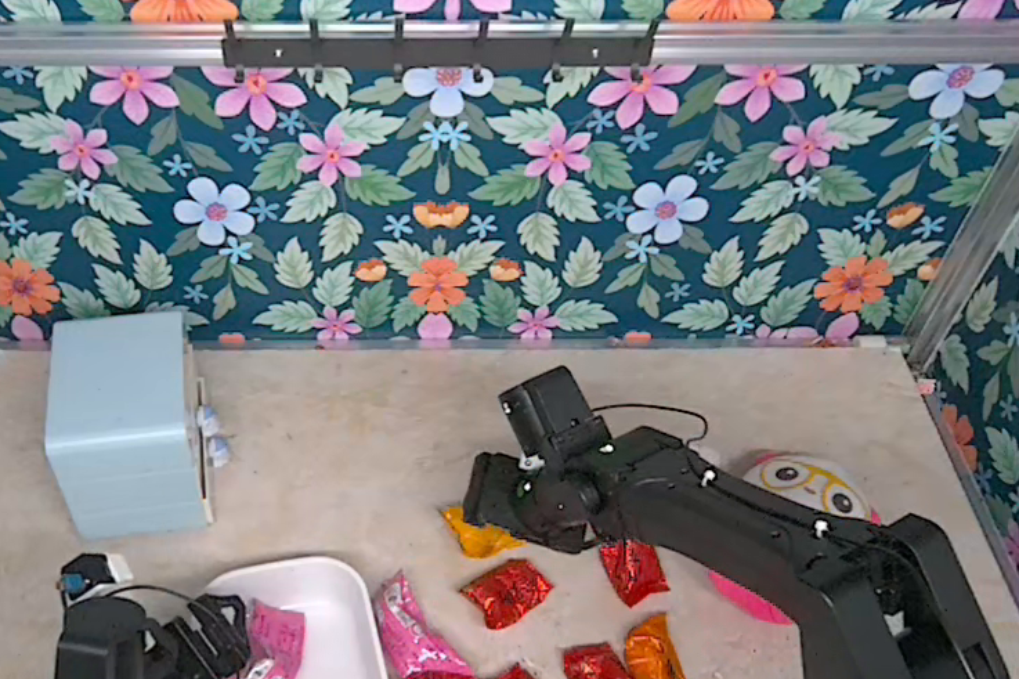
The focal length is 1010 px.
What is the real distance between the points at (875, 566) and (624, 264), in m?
0.657
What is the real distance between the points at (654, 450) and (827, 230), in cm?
56.3
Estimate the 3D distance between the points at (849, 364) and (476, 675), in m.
0.633
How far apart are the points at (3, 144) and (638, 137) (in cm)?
65.7
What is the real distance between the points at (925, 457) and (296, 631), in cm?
72.9
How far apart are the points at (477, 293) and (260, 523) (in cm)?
38.1
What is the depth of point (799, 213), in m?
1.128
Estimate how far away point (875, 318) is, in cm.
124.8
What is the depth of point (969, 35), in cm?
94.9
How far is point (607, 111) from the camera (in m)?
1.033
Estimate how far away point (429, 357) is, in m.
1.218
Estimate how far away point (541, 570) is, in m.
1.013
